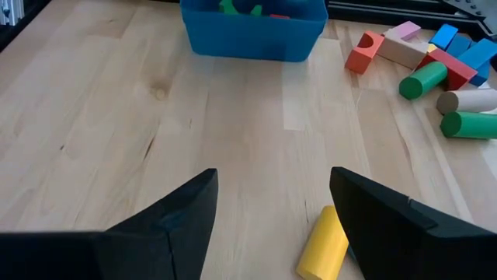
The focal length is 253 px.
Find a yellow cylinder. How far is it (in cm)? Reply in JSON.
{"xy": [325, 242], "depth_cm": 19.8}
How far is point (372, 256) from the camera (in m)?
0.077
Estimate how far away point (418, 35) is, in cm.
41.9
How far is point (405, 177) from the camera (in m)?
0.268
